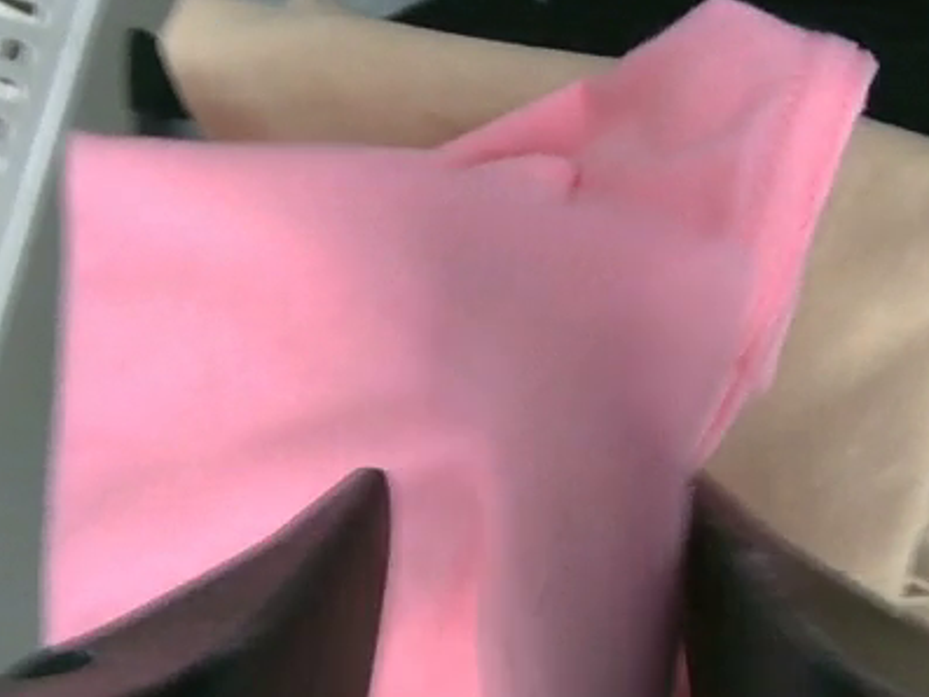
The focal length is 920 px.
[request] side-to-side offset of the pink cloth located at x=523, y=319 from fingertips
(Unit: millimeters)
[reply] The lateral shift required before the jaws line up with the pink cloth located at x=523, y=319 is 1 mm to the left.
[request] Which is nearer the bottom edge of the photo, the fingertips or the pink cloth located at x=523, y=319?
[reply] The fingertips are nearer the bottom of the photo than the pink cloth located at x=523, y=319.
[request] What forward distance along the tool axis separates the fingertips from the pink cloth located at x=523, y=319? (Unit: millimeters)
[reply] In the pointing direction, the distance still to close between the jaws and the pink cloth located at x=523, y=319 is 25 mm.
